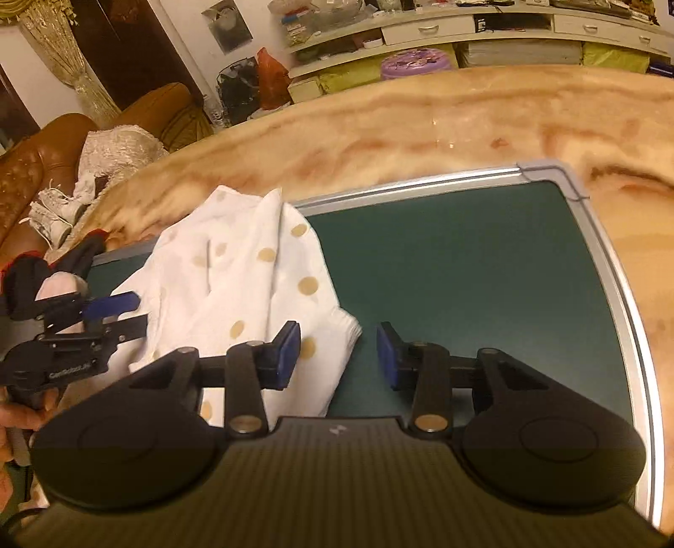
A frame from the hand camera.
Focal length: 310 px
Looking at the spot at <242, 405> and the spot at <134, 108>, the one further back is the spot at <134, 108>.
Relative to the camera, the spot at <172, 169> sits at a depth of 47.7 centimetres.
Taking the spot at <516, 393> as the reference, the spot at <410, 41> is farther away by 118.0 centimetres.
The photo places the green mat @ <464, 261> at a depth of 16.8 centimetres.
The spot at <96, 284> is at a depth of 32.2 centimetres.
